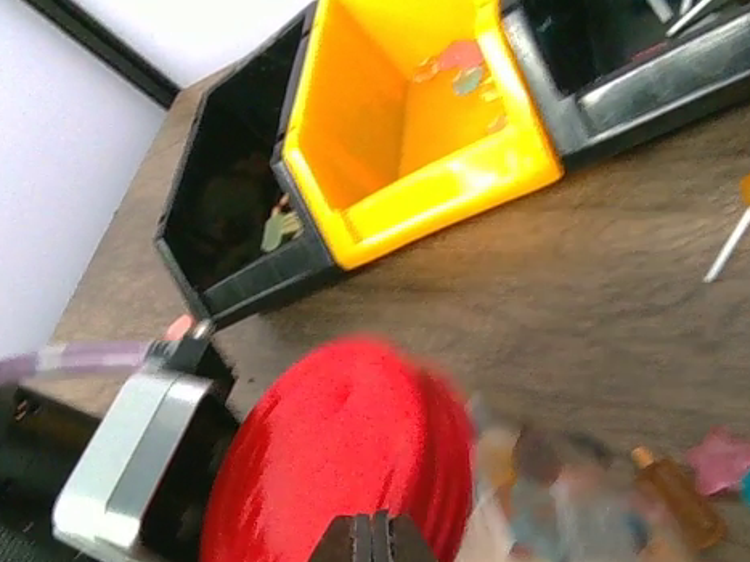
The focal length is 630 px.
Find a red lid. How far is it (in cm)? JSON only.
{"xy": [357, 431], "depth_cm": 12.1}
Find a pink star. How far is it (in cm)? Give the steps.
Position in the image: (721, 460)
Edge pixels: (696, 487), (739, 439)
Span in the image = √((739 − 696)² + (487 − 439)²) = 64 px
Real span ≈ 2.0 cm
Distance from the camera = focal length × real span / span in the image = 630 × 2.0 / 64 = 19.7 cm
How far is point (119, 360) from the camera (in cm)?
17.4
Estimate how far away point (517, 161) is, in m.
0.259
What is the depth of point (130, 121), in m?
0.828
